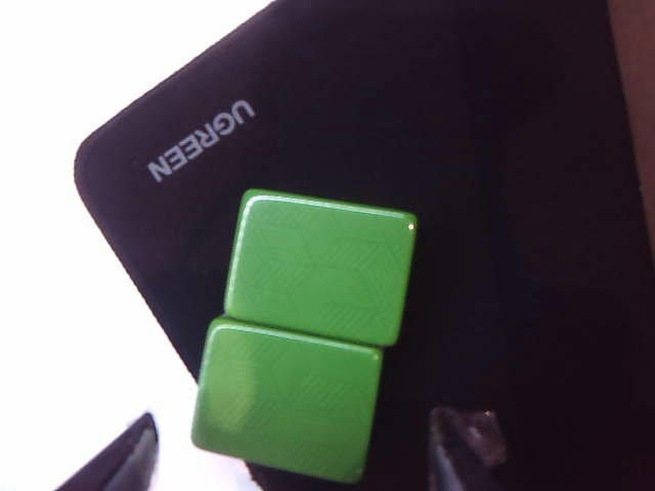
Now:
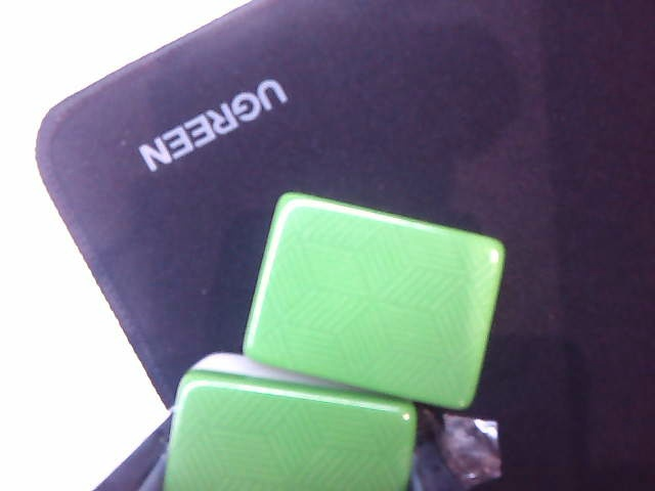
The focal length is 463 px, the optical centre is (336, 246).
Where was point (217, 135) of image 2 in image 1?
[204, 148]
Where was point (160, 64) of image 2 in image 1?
[157, 98]
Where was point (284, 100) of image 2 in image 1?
[252, 115]
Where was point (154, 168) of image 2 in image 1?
[159, 179]
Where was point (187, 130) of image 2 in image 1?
[181, 147]
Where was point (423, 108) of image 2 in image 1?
[364, 108]
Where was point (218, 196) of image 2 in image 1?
[209, 196]
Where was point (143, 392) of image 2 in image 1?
[168, 352]
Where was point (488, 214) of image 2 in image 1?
[425, 190]
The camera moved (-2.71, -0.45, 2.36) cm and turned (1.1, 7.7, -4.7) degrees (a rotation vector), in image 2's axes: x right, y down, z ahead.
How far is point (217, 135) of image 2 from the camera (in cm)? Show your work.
Same point in image 1: (204, 148)
Lens distortion: small
Corrected for the turn = (204, 148) rotated by (-1.1, -7.7, 4.7) degrees = (143, 139)
Shift in x = 143 - 217 = -74 px
Pixels from centre = 143 - 336 = -193 px
Depth = (focal length * move right - pixels from centre * move ahead) / shift = (463 * (-2.71) - (-193) * 2.36) / (-74) = (-1254.73 - (-455.48)) / (-74) = -799.25 / (-74) = 10.8 cm
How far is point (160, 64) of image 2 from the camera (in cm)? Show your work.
Same point in image 1: (157, 98)
Lens distortion: small
Corrected for the turn = (157, 98) rotated by (-1.1, -7.7, 4.7) degrees = (96, 81)
Shift in x = 96 - 160 = -64 px
Pixels from centre = 96 - 336 = -240 px
Depth = (focal length * move right - pixels from centre * move ahead) / shift = (463 * (-2.71) - (-240) * 2.36) / (-64) = (-1254.73 - (-566.4)) / (-64) = -688.33 / (-64) = 10.8 cm
